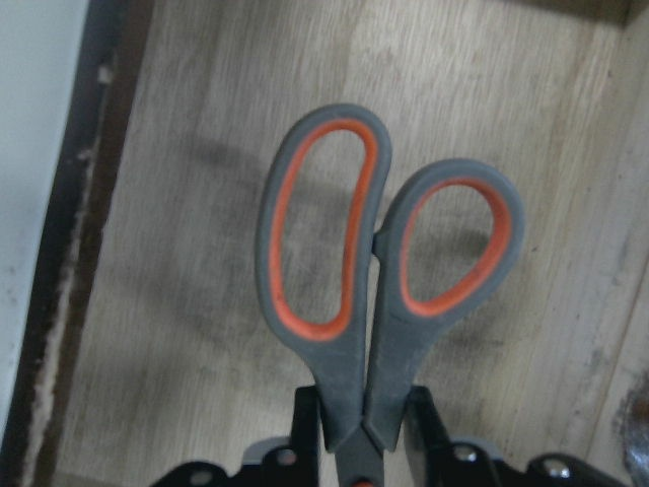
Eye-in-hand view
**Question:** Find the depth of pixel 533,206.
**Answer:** 19.1 centimetres

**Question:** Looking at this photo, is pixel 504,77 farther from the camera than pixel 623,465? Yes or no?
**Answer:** yes

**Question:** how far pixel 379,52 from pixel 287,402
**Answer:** 14.8 centimetres

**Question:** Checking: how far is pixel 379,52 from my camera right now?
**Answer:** 18.1 centimetres

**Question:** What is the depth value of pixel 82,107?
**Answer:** 10.5 centimetres

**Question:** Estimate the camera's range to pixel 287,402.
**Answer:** 20.2 centimetres

